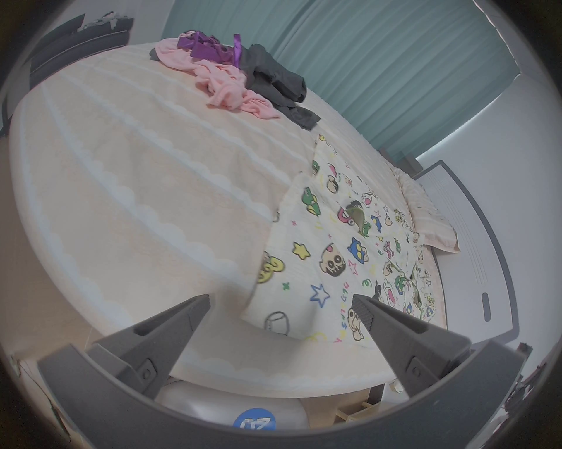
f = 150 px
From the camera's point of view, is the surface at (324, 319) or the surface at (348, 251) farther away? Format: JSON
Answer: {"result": "surface at (348, 251)"}
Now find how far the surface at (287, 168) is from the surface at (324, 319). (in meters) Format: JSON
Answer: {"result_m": 0.215}
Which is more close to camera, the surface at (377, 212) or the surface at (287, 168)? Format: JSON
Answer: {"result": "surface at (287, 168)"}
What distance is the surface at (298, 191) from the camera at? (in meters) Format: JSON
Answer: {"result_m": 0.203}
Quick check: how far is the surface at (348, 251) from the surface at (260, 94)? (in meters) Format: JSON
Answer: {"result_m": 0.383}
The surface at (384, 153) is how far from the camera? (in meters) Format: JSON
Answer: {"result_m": 1.331}
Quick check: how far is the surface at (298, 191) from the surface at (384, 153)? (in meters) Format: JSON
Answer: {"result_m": 1.723}
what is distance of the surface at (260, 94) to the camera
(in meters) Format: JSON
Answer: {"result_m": 0.286}
